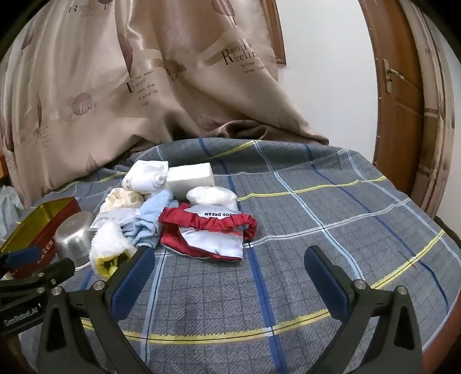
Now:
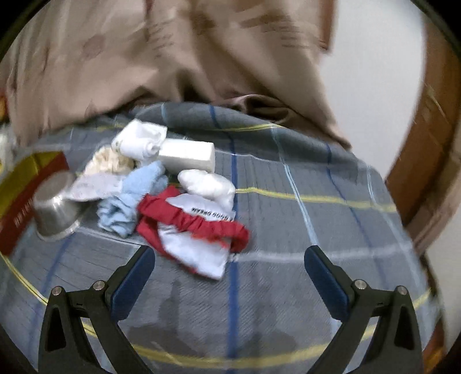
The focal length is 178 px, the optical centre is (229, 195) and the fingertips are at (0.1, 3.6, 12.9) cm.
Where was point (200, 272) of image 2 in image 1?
[223, 256]
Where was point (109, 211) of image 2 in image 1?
[133, 232]
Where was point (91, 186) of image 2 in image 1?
[111, 217]
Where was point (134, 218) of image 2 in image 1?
[157, 232]
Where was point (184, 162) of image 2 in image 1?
[189, 183]
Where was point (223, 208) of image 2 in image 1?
[230, 209]
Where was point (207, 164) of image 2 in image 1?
[209, 180]
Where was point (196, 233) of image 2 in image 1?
[212, 229]
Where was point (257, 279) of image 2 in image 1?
[273, 254]
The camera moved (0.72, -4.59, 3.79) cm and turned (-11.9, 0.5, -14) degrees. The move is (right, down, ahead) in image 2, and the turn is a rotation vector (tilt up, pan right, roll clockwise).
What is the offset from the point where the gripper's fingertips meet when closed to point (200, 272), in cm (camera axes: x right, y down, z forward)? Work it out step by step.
Match in image 1: (223, 256)
Lens distortion: small
Without the rotation = (223, 256) rotated by (11.9, -0.5, 14) degrees = (212, 214)
Shift in y = 214 - 272 = -58 px
Pixels from centre = 214 - 195 = 19 px
Depth = (focal length * move down - pixels from centre * move ahead) / shift = (178 * (-4.59) - 19 * 3.79) / (-58) = (-817.02 - 72.01) / (-58) = -889.03 / (-58) = 15.3 cm
Right of the camera ≈ -2.7 cm
Down from the camera ≈ 7.1 cm
Offset = (right, down, depth) - fingertips = (-2.7, 7.1, 15.3) - (0.1, 3.6, 12.9) = (-2.8, 3.5, 2.4) cm
Would the fingertips close on that exact spot? no
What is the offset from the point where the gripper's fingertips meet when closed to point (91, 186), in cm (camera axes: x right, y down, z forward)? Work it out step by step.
Match in image 1: (111, 217)
Lens distortion: large, but it mostly cancels out here
Without the rotation = (111, 217) rotated by (11.9, -0.5, 14) degrees = (110, 150)
Shift in y = 150 - 186 = -36 px
Pixels from centre = 150 - 195 = -45 px
Depth = (focal length * move down - pixels from centre * move ahead) / shift = (178 * (-4.59) - (-45) * 3.79) / (-36) = (-817.02 - (-170.55)) / (-36) = -646.47 / (-36) = 18.0 cm
Right of the camera ≈ -18.1 cm
Down from the camera ≈ -1.2 cm
Offset = (right, down, depth) - fingertips = (-18.1, -1.2, 18.0) - (0.1, 3.6, 12.9) = (-18.2, -4.8, 5.1) cm
Would the fingertips close on that exact spot? no
